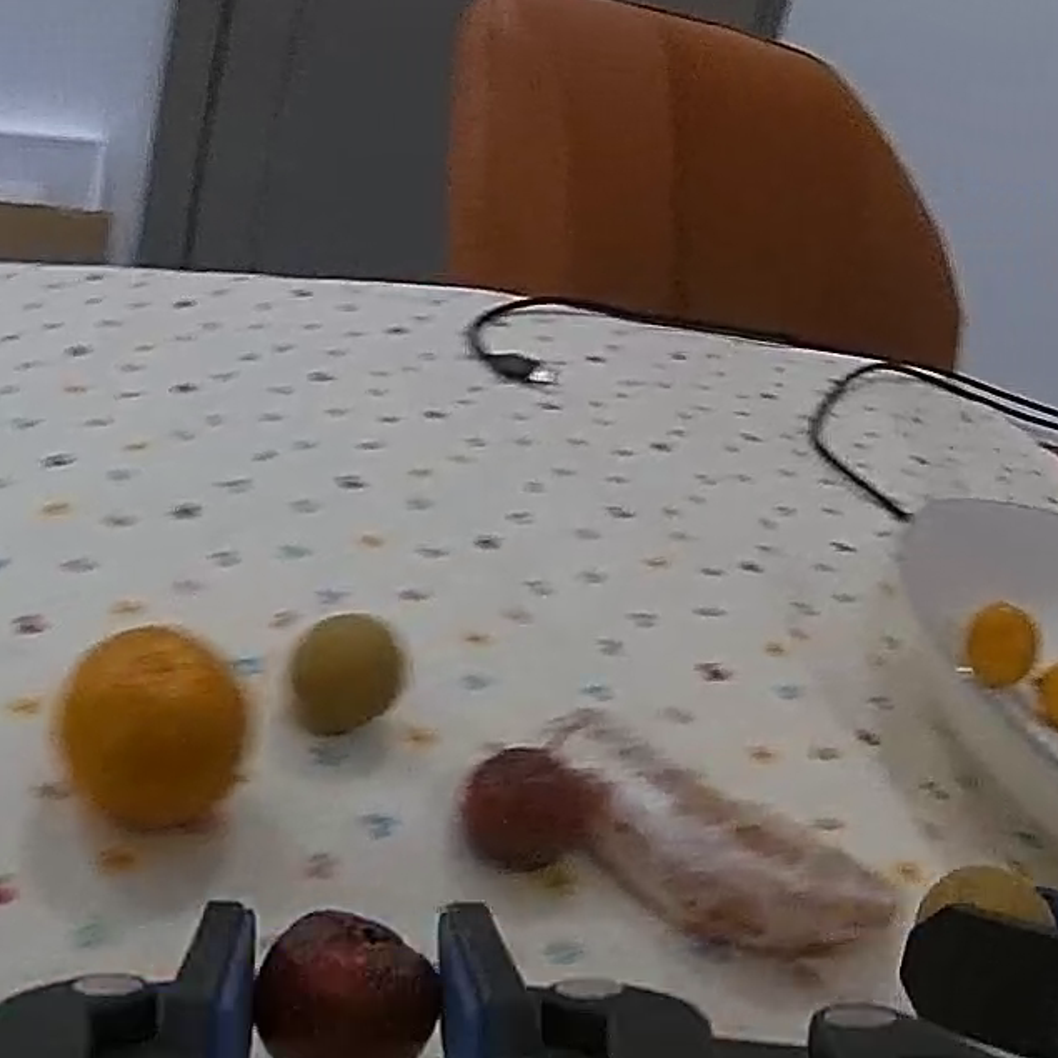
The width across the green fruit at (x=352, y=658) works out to 2.6 cm.
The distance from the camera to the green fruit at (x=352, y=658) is 27.0 cm.
